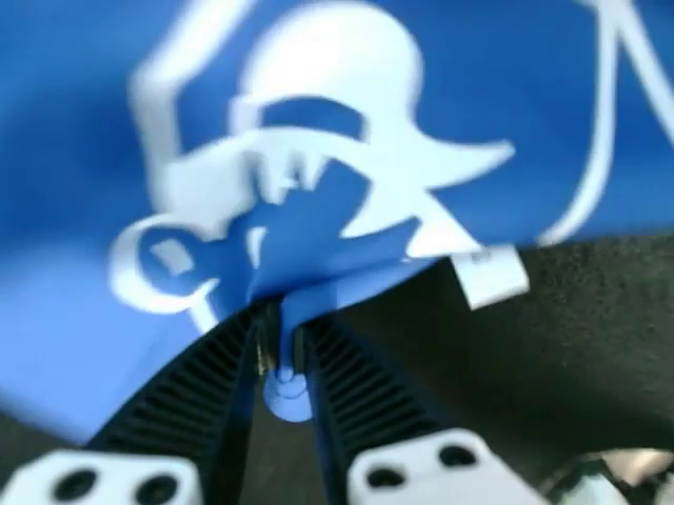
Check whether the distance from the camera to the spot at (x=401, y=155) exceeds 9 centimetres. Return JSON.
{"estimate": true}
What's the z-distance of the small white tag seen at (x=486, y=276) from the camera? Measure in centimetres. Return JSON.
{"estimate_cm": 15.5}
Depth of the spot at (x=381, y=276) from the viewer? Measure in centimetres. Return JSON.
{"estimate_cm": 14.3}
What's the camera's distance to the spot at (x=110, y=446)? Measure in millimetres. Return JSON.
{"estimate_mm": 80}
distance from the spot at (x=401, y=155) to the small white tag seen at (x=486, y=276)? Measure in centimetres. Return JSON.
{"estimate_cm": 5.2}
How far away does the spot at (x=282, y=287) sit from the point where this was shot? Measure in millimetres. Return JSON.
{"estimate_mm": 142}
